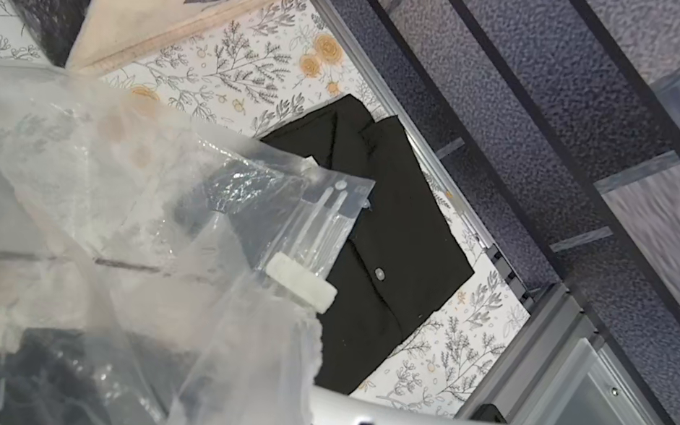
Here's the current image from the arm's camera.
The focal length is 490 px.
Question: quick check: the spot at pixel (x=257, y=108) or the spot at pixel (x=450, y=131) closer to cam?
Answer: The spot at pixel (x=257, y=108).

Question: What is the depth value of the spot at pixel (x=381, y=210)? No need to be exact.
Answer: 56 centimeters.

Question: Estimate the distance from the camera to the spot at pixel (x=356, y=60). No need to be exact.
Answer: 67 centimeters.

